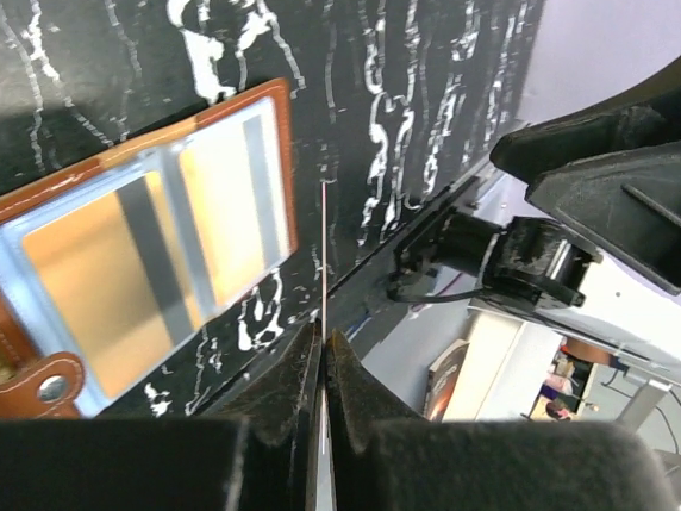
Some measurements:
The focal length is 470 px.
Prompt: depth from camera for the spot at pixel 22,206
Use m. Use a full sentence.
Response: The spot at pixel 22,206 sits 0.143 m from the camera.

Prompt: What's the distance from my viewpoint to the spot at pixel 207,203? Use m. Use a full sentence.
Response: The camera sees the spot at pixel 207,203 at a depth of 0.204 m.

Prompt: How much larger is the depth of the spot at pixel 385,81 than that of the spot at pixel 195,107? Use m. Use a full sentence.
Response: Depth-wise, the spot at pixel 385,81 exceeds the spot at pixel 195,107 by 0.123 m.

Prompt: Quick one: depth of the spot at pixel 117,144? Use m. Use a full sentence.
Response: The spot at pixel 117,144 lies at roughly 0.169 m from the camera.

